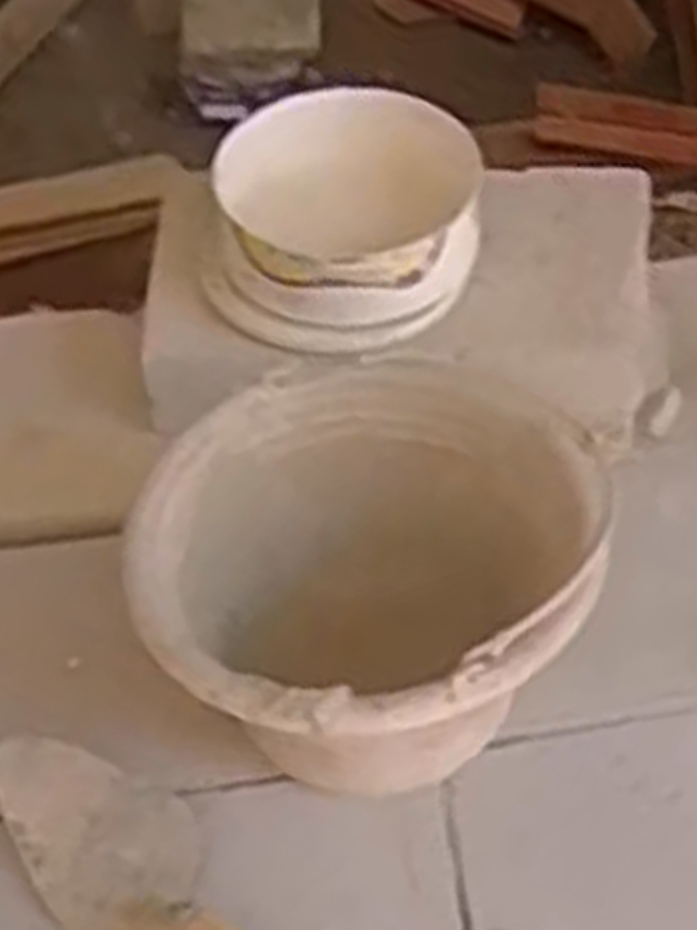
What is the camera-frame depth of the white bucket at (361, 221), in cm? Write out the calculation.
Edge pixels: (210, 190), (482, 190)
Physical size across the view ≈ 18.0 cm
Apparent size = 482 - 210 = 272 px
Focal length ≈ 1580 px
Depth = focal length · physical size / apparent size = 1580 · 18.0 / 272 = 104.6 cm
